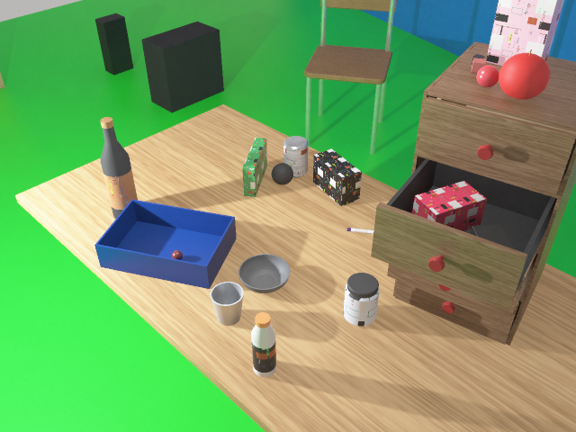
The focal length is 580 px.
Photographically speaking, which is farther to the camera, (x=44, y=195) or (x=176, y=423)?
(x=176, y=423)

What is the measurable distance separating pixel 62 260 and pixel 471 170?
2.09 metres

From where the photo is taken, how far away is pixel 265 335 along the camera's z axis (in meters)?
1.15

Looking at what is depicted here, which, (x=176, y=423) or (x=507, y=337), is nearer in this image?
(x=507, y=337)

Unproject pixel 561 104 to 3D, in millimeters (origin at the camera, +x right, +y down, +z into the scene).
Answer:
(480, -196, 1036)

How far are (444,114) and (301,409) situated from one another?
0.63 m

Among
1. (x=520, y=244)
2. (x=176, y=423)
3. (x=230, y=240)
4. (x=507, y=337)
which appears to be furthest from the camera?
(x=176, y=423)

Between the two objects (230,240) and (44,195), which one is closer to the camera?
(230,240)

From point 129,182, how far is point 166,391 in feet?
2.90

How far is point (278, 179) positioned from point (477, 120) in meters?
0.79

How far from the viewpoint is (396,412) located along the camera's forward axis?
1158 mm

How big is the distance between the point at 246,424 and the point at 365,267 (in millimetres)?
837

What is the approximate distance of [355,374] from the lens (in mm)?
1229

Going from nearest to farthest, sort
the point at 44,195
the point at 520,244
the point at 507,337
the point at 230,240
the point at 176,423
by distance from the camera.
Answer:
the point at 520,244 < the point at 507,337 < the point at 230,240 < the point at 44,195 < the point at 176,423

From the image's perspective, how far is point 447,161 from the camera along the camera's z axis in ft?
3.67

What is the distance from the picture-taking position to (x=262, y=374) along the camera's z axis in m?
1.22

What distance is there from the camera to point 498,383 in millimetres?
1212

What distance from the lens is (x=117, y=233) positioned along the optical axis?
5.055ft

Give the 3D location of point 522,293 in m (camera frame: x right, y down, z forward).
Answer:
(0.487, 0.162, 1.223)

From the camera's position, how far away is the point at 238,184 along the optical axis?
1.79 meters

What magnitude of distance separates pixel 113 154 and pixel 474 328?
988 millimetres

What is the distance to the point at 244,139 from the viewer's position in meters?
2.00

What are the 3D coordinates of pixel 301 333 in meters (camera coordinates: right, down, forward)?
(0.029, 0.265, 1.318)
